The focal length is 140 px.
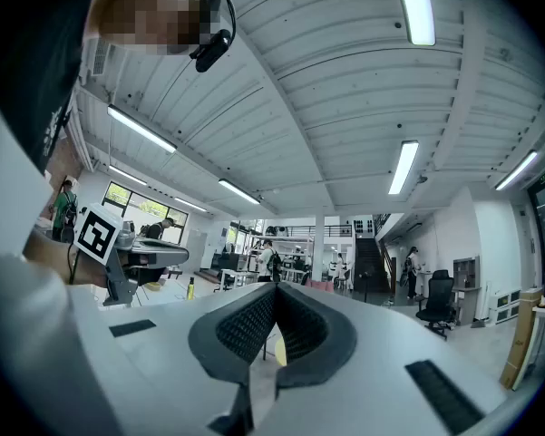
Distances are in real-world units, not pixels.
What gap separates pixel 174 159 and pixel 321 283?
4.42 m

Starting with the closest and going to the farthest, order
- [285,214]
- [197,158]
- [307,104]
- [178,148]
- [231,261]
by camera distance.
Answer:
[307,104] → [178,148] → [197,158] → [231,261] → [285,214]

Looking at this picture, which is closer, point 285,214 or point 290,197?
point 290,197

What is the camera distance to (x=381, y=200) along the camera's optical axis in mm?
2944

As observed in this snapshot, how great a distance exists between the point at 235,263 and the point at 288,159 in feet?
9.31

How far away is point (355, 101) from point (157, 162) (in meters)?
4.17

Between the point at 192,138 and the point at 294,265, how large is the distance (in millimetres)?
3591

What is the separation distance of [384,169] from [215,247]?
638.3 centimetres

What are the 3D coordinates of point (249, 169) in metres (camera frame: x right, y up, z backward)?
(-0.472, 1.013, -2.742)

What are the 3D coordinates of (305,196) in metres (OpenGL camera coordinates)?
(0.850, 0.569, -3.505)

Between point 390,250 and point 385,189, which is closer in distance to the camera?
point 385,189

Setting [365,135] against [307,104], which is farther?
[365,135]

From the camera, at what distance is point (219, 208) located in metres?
4.97

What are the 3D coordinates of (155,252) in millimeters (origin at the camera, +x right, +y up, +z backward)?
(-193, -57, -186)

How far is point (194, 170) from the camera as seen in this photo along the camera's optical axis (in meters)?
3.02

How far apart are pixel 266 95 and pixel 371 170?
2109mm

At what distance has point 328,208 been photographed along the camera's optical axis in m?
3.81

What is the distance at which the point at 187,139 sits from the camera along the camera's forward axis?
2025 mm

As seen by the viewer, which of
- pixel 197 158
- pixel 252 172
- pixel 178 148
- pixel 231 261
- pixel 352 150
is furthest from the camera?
pixel 231 261

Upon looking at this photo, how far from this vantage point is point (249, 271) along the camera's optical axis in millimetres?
3703

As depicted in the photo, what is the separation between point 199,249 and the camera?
558.5 cm

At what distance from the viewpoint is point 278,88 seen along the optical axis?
3.505 feet

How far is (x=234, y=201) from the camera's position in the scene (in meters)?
4.59
